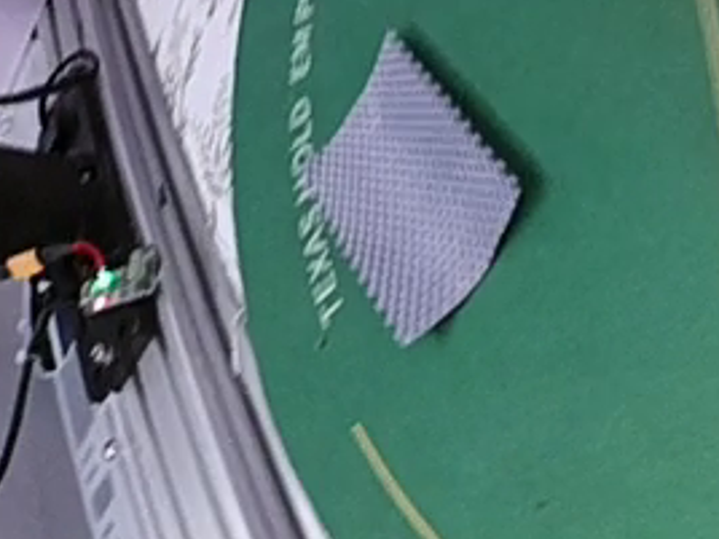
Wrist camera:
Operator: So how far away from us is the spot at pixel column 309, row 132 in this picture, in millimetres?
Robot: Looks like 329 mm.
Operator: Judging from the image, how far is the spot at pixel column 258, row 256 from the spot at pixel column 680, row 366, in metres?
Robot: About 0.182 m.
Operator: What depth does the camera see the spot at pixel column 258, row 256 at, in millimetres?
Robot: Maybe 345 mm.
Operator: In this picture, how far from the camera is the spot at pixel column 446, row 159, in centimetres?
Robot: About 26.1 cm from the camera.
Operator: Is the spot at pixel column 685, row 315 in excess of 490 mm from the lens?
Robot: No
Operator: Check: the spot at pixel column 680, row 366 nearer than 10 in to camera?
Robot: Yes
